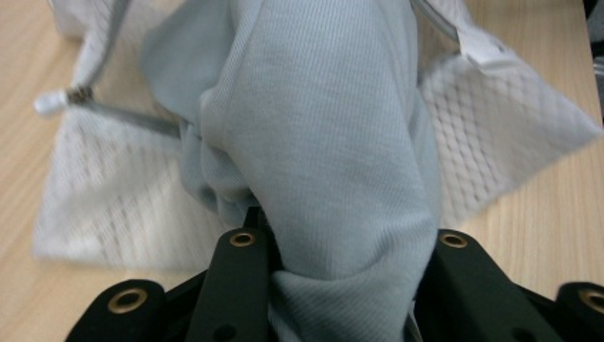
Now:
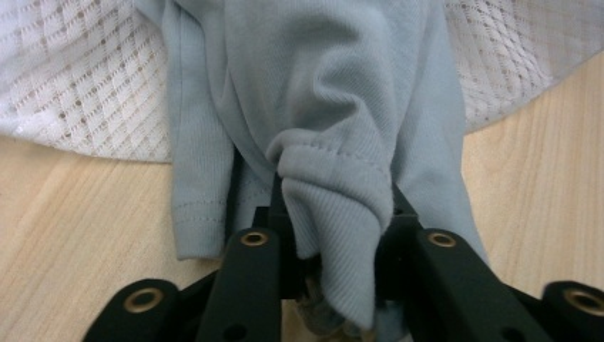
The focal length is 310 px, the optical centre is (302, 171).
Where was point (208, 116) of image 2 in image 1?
hidden
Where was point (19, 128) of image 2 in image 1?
[69, 252]
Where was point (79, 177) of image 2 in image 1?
hidden
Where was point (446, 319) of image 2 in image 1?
on the gripper
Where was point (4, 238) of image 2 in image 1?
out of view
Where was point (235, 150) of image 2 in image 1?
hidden
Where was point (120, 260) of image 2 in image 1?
out of view
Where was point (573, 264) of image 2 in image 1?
out of view
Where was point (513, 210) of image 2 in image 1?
hidden
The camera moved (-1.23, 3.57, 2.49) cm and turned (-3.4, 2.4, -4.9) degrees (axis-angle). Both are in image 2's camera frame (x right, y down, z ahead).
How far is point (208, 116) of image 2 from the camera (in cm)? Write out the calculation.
Match in image 1: hidden, so can't triangulate
Depth by eye: about 9.9 cm
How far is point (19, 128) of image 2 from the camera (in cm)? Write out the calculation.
Match in image 1: (69, 252)
Lens distortion: small
With the camera's turn undone = (69, 252) rotated by (3.4, -2.4, 4.9) degrees = (45, 214)
Parallax in y = 214 - 128 = 86 px
Pixels from centre = 214 - 171 = 43 px
Depth = (focal length * move down - pixels from centre * move ahead) / parallax = (310 * 3.57 - 43 * 2.49) / 86 = (1106.7 - 107.07) / 86 = 999.63 / 86 = 11.6 cm
